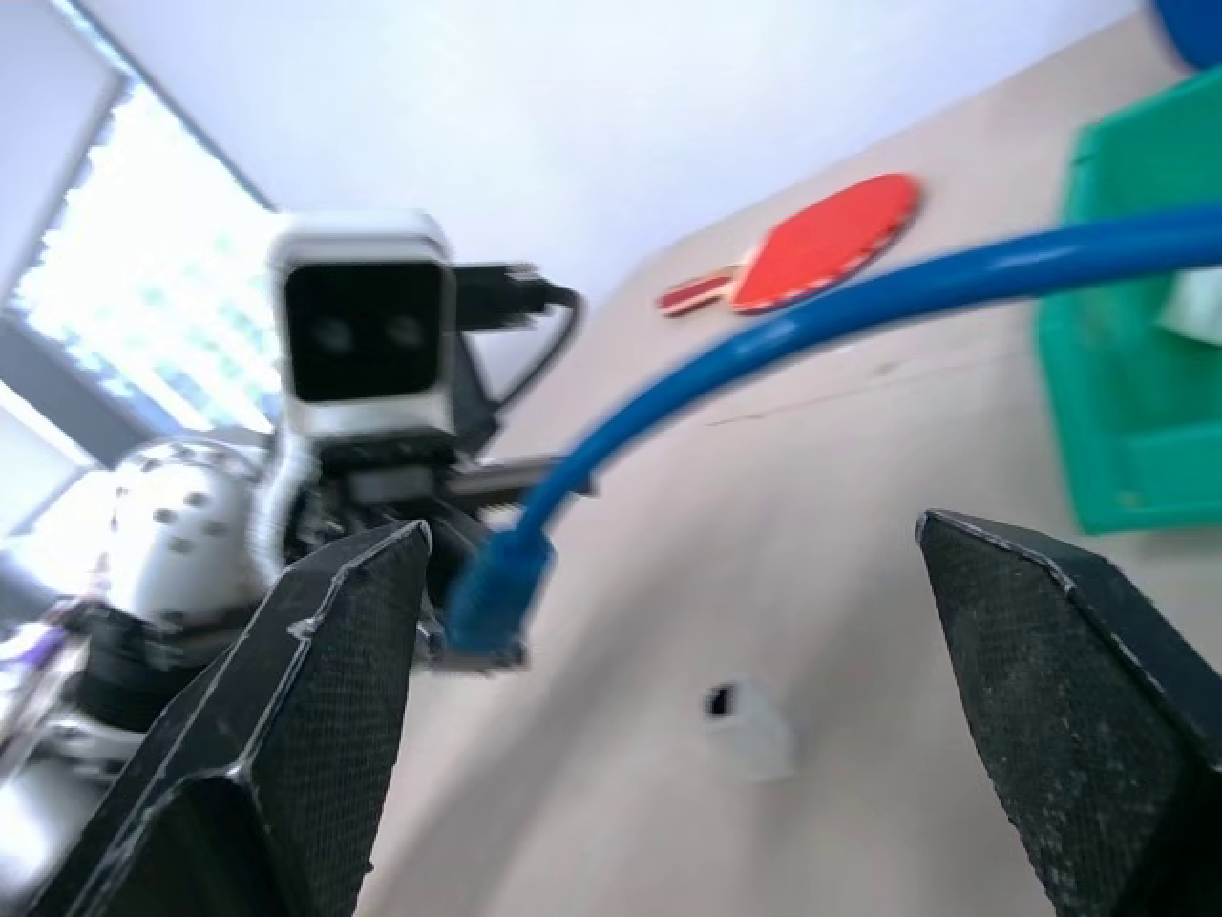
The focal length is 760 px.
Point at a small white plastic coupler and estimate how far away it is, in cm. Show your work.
Pixel: (751, 726)
Edges: (715, 686), (788, 777)
Size in pixels = sqrt((788 - 715)**2 + (777 - 686)**2) = 117 px
True size ~ 3.6 cm
Depth = focal length * true size / size in pixels = 760 * 3.6 / 117 = 23.4 cm
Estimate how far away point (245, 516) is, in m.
0.269
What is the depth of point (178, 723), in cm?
6.1
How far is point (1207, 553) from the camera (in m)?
0.205
